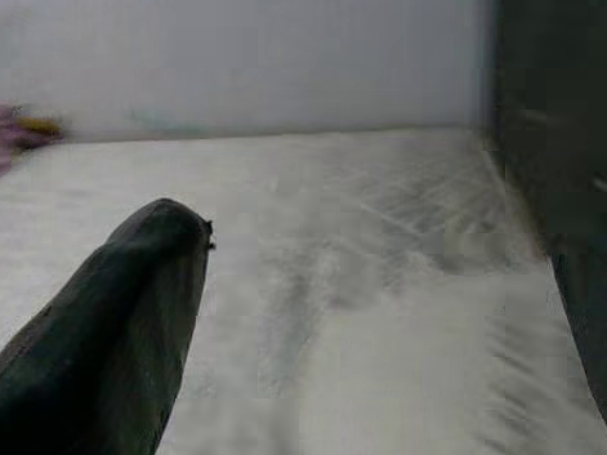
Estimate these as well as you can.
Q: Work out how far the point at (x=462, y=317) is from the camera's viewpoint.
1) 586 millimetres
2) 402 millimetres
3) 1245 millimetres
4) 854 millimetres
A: 2
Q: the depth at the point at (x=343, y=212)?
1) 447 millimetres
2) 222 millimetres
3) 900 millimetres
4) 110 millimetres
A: 3
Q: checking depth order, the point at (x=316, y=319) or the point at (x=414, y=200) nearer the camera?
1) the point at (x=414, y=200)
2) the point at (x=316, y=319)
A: 2
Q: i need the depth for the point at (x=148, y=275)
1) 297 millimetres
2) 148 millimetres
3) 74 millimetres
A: 3
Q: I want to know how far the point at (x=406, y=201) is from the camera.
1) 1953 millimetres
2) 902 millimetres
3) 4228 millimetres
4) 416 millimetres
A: 2
